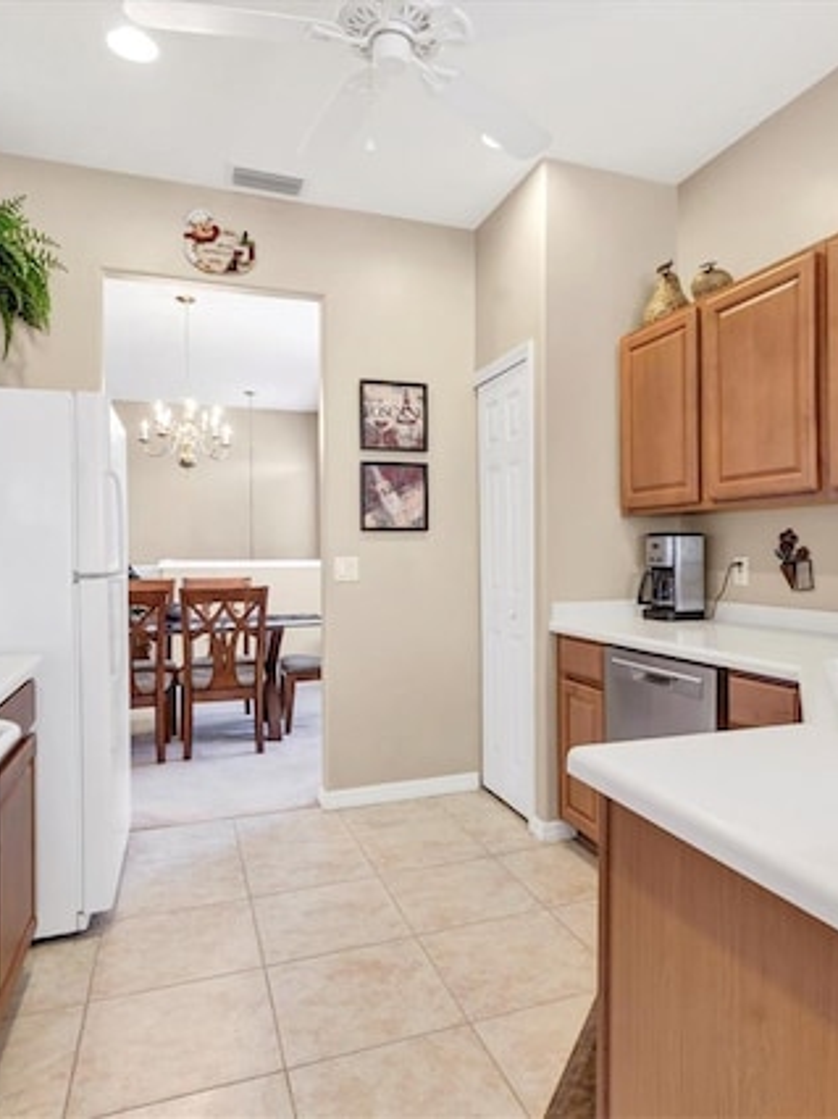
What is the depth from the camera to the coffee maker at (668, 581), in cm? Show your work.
Edge pixels: (672, 531), (672, 620)
Physical size parallel to the image plane ~ 35.8 cm
Size in the image = 620 - 531 = 89 px
Focal length ~ 740 px
Depth = focal length * physical size / size in the image = 740 * 35.8 / 89 = 297.7 cm
